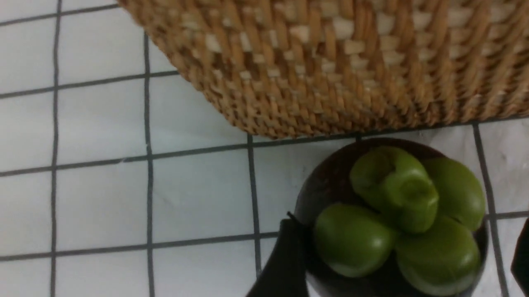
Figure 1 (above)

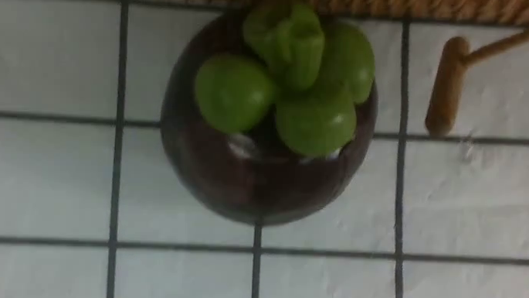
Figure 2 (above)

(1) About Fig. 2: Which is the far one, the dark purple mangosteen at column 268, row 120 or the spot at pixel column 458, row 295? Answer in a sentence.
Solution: It would be the spot at pixel column 458, row 295.
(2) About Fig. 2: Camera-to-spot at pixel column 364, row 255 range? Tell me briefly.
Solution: 23.6 cm.
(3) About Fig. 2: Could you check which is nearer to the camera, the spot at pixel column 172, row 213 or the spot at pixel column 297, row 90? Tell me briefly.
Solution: Should be the spot at pixel column 297, row 90.
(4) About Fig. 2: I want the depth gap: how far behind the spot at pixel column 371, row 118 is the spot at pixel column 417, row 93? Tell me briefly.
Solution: Around 4.9 cm, I think.
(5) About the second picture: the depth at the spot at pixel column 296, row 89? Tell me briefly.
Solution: 17.5 cm from the camera.
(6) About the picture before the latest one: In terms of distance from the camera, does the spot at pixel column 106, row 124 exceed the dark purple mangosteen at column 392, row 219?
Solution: yes
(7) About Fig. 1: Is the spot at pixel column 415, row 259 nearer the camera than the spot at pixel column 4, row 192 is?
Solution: yes
